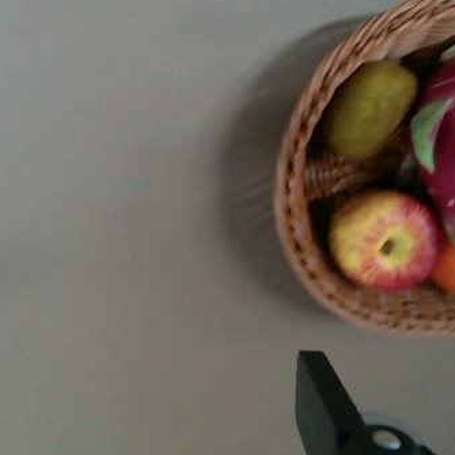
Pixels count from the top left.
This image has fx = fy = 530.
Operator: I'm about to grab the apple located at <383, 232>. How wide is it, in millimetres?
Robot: 71 mm or so.
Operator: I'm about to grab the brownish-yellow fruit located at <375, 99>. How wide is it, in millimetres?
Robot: 44 mm or so.
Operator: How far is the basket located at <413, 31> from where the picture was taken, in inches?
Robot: Around 13.5 in.
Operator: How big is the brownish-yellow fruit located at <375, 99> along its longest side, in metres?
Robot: Probably 0.068 m.
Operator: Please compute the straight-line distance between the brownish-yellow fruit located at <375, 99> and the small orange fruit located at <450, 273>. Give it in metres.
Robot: Estimated: 0.139 m.
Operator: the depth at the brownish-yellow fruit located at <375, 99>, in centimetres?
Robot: Approximately 33.2 cm.
